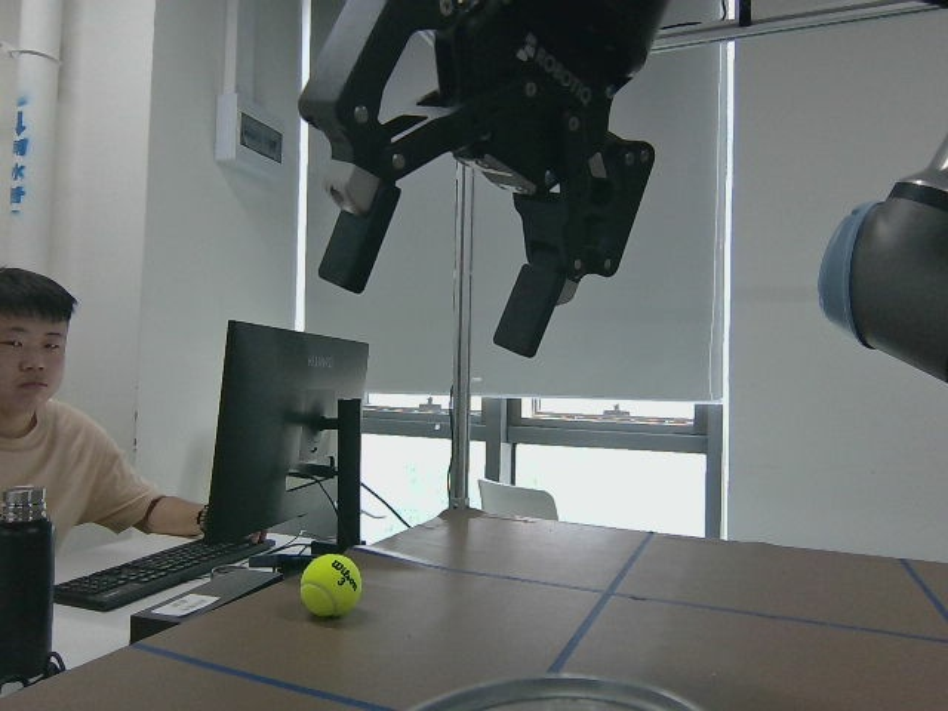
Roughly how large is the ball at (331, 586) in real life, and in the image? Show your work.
Physical size ≈ 6.7 cm
Opposite edges: (331, 554), (331, 616)
Size in the image = 616 - 554 = 62 px
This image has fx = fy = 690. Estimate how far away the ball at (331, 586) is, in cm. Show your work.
Distance from the camera = focal length × physical size / size in the image = 690 × 6.7 / 62 = 74.6 cm
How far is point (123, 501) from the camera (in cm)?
148.8
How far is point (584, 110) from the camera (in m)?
0.25
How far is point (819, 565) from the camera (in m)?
1.06
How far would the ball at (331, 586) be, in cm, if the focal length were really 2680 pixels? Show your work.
Distance from the camera = focal length × physical size / size in the image = 2680 × 6.7 / 62 = 289.6 cm
